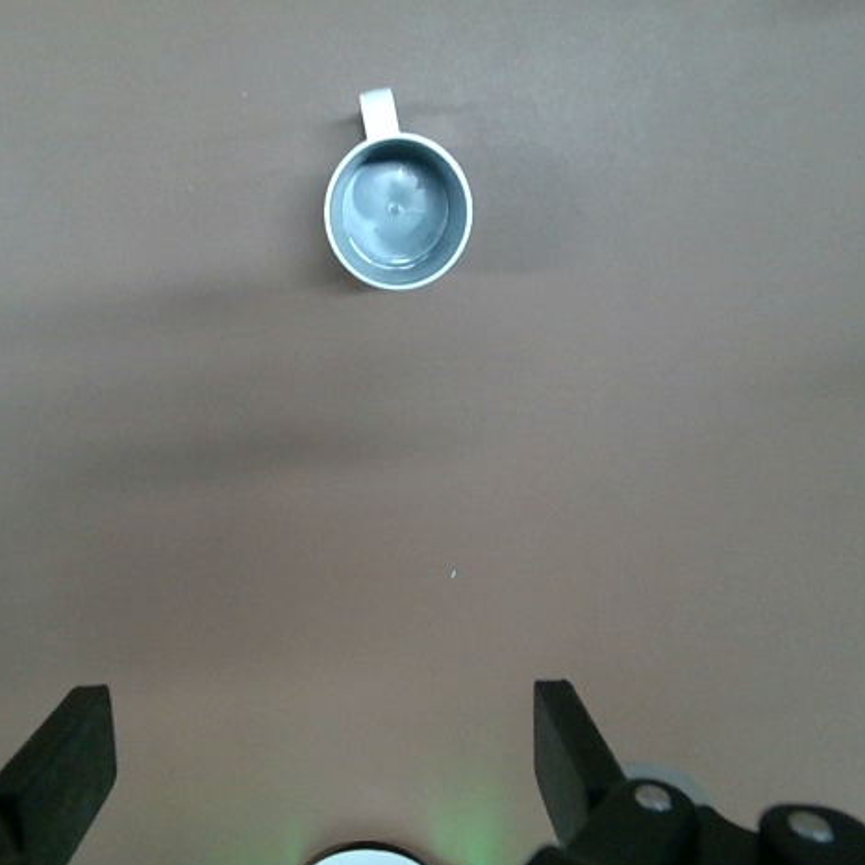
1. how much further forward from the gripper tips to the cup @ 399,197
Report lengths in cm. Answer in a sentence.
The remaining forward travel before the fingers are even with the cup @ 399,197 is 33.5 centimetres.
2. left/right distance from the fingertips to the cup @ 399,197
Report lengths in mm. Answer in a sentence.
The lateral offset of the cup @ 399,197 from the gripper fingertips is 31 millimetres to the right.
